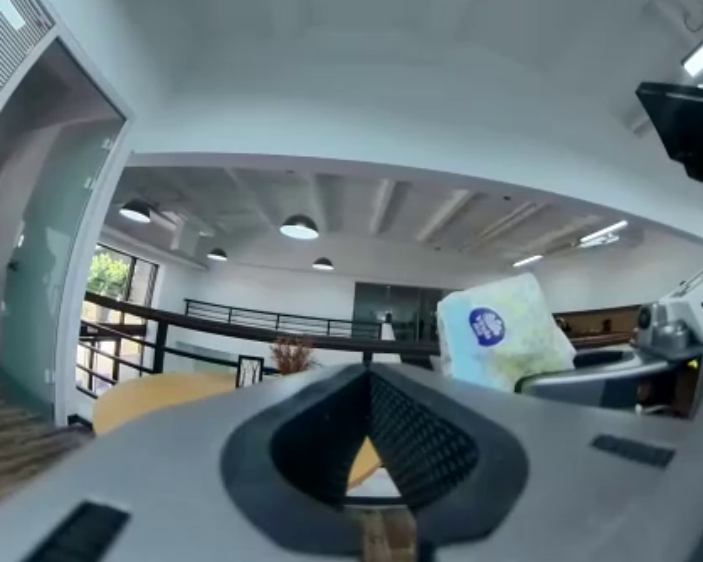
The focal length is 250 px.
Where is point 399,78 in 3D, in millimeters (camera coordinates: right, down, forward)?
(358, -1524, 1535)

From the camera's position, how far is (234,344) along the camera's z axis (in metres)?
5.51

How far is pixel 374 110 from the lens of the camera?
1.51 metres

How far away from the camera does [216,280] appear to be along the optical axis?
19.678ft

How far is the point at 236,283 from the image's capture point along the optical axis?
6.04 m

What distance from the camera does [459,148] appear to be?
1.49 m

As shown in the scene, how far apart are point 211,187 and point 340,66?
3660 millimetres

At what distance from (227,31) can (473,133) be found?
238.7 cm

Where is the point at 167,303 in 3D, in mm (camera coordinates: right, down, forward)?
(-4338, 646, 5356)

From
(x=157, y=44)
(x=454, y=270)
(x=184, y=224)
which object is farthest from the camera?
(x=454, y=270)

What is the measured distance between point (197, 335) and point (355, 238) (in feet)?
14.63

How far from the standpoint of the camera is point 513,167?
149.3 cm

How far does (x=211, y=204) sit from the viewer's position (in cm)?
484.2

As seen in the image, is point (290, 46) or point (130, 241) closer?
point (290, 46)

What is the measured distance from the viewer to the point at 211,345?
5.50 meters

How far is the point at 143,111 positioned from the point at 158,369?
1.84 m

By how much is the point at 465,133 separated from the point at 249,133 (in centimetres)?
150.4

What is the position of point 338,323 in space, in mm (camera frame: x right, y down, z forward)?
(-308, 1052, 6222)

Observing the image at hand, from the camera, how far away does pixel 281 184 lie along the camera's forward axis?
4.08 metres

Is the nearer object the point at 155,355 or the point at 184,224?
the point at 155,355

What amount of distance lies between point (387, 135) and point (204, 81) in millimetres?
1585

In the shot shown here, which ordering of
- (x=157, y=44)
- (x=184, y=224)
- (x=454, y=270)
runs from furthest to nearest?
1. (x=454, y=270)
2. (x=184, y=224)
3. (x=157, y=44)

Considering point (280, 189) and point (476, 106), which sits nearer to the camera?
point (476, 106)
